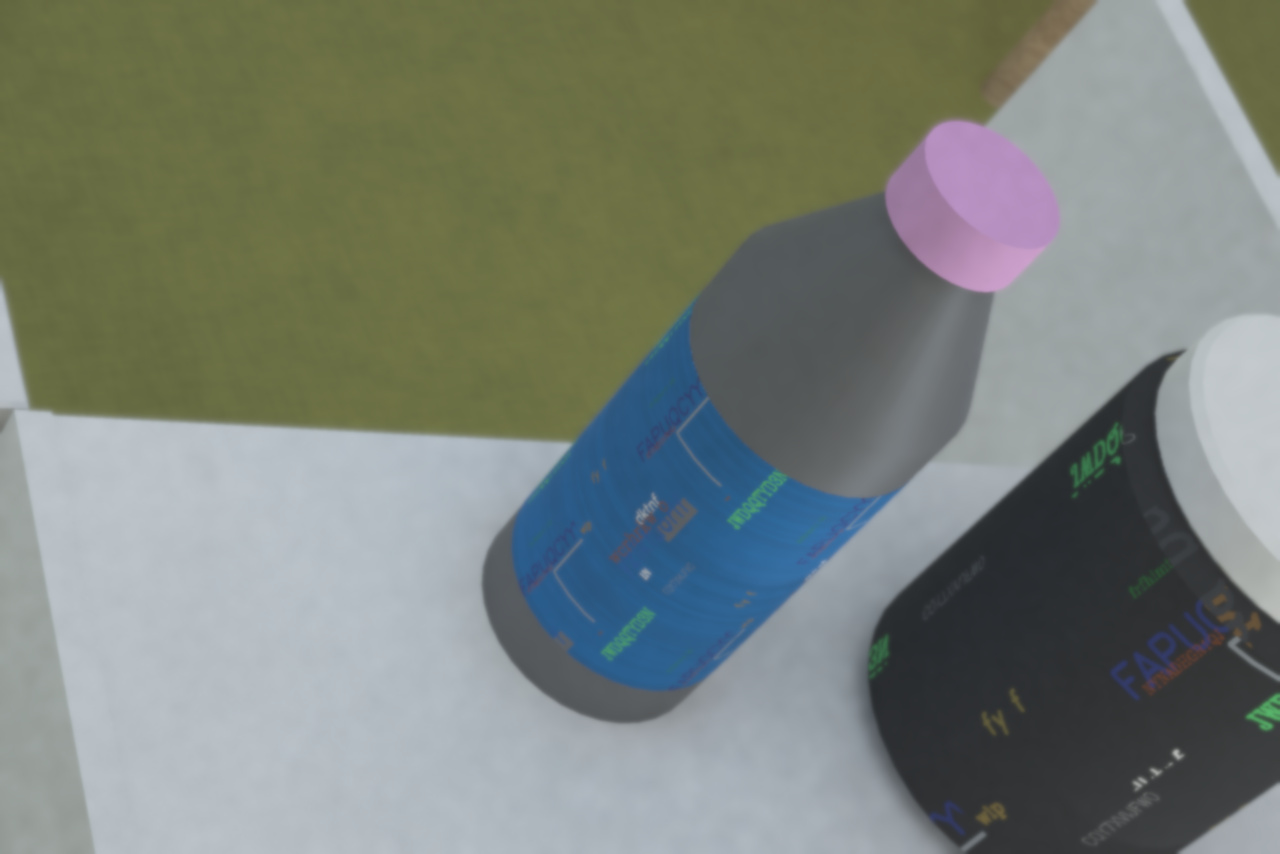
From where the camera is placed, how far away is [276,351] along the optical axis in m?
1.430

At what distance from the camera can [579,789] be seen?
0.519 m

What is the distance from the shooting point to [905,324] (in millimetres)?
450

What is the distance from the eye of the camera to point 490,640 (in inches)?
20.89

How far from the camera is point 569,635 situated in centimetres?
51.6

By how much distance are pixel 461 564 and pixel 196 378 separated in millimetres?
877

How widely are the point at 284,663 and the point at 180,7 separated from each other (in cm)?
112.6

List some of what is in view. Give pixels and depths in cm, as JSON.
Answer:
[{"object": "bottle", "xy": [764, 430], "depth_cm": 46.3}]

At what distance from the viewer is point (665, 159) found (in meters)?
1.715

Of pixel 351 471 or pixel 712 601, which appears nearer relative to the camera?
pixel 712 601

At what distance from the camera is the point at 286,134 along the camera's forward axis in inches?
60.59

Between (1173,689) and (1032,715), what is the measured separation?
3.6 cm

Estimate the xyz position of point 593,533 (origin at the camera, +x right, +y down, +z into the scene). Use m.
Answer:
(-0.010, 0.022, 0.501)

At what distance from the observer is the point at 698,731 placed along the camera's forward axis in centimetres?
54.5

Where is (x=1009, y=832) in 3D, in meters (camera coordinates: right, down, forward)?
(0.083, 0.091, 0.547)

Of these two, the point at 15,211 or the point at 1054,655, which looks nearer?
the point at 1054,655

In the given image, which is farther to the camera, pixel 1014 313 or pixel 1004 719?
pixel 1014 313
